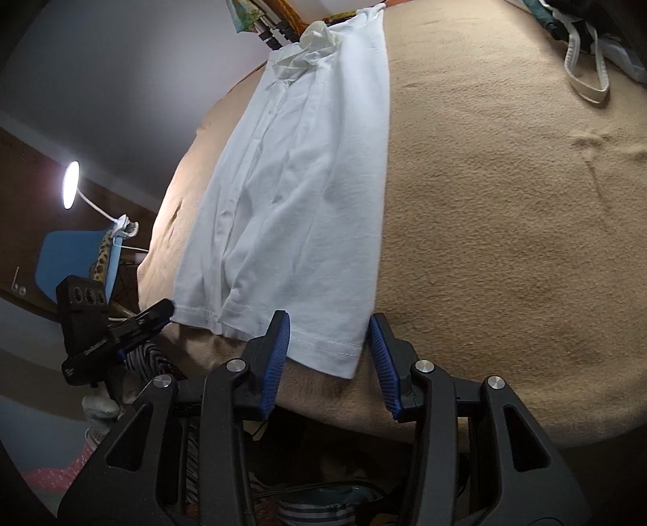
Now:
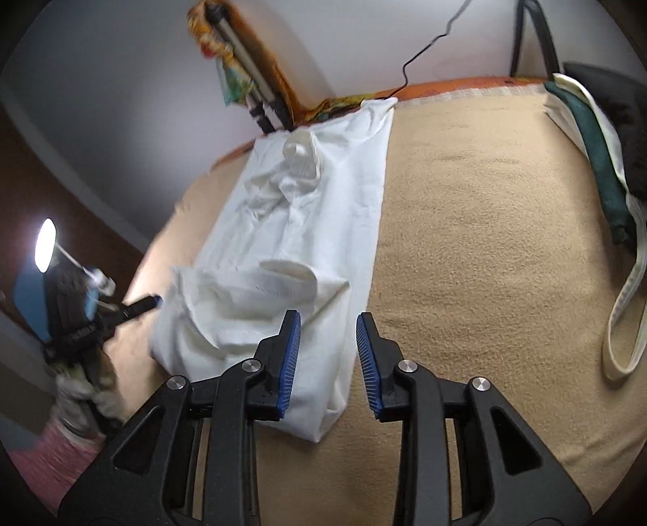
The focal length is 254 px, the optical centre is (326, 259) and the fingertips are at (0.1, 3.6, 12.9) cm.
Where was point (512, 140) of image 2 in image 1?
[474, 10]
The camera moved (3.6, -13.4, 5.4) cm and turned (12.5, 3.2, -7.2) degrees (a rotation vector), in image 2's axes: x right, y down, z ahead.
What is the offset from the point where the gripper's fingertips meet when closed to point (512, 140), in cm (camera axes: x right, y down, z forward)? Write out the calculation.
Same point in image 1: (474, 10)
Lens distortion: too large to triangulate
Estimated depth ≈ 17.0 cm
Right of the camera ≈ 17.5 cm
Down from the camera ≈ -11.2 cm
Offset = (right, down, depth) - fingertips = (17.5, -11.2, 17.0) - (0.1, 3.6, 12.9) = (17.4, -14.8, 4.1) cm
Between the fingers? no
